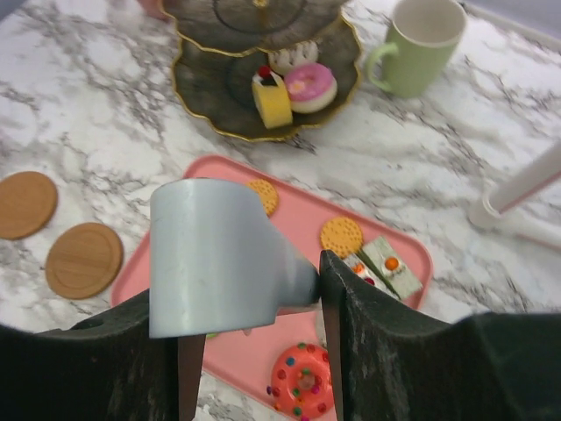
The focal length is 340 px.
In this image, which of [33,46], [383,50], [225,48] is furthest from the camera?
[33,46]

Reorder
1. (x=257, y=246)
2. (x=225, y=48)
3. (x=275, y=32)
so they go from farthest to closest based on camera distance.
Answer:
(x=275, y=32)
(x=225, y=48)
(x=257, y=246)

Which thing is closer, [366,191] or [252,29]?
[252,29]

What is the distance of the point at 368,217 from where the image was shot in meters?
0.390

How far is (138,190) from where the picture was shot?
429 mm

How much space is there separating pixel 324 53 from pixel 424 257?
294mm

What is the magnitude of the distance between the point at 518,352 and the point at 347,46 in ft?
1.607

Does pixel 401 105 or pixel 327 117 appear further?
pixel 401 105

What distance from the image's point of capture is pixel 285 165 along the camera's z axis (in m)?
0.433

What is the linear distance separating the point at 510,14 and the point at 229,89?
429 millimetres

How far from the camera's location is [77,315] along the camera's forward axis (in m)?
0.379

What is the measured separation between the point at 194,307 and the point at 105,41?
1.920 ft

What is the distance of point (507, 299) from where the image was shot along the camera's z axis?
14.35 inches

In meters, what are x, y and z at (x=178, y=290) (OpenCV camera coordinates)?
(-0.022, 0.017, 0.074)

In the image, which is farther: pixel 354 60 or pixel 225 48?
pixel 354 60

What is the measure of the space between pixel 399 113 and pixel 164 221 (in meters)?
0.436

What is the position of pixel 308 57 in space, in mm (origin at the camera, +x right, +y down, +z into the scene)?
(32, -202, 444)

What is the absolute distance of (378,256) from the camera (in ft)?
1.140

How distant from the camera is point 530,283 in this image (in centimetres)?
36.9

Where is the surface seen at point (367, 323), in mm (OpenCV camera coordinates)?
(18, 24, 74)

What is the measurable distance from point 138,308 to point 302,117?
0.376 m

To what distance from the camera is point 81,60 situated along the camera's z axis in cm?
50.8

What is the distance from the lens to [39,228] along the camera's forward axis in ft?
1.360
